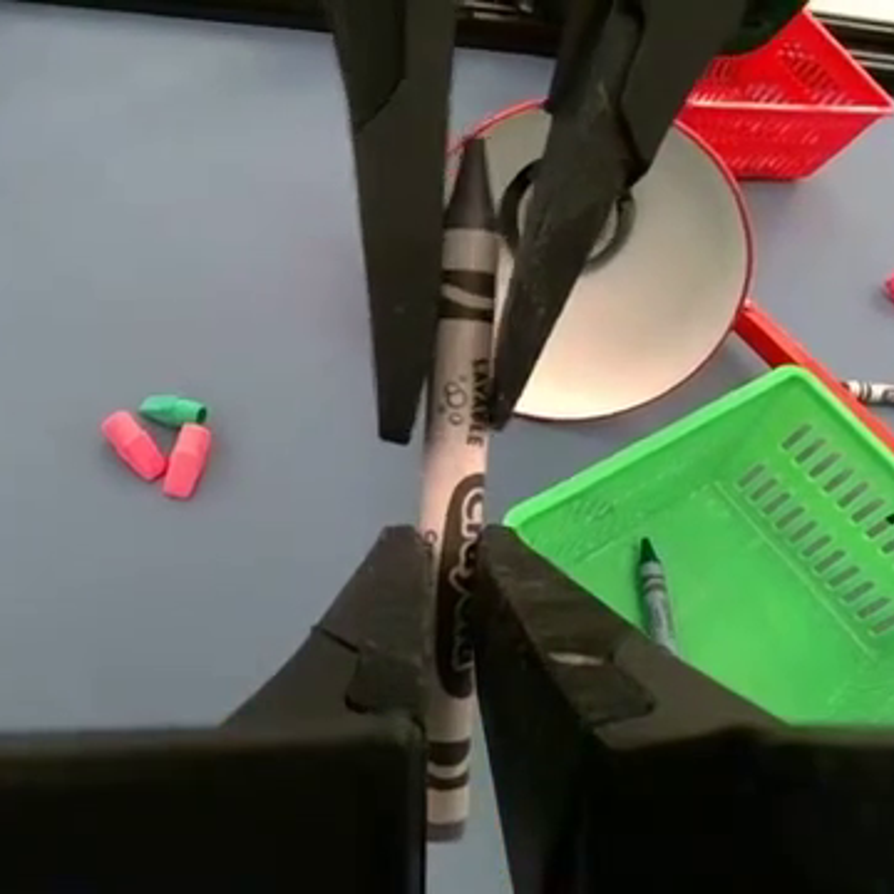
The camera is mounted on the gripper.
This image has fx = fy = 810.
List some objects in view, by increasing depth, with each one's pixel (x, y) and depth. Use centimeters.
1. pink pencil eraser: [122, 430]; 27.0 cm
2. pink pencil eraser: [192, 445]; 27.3 cm

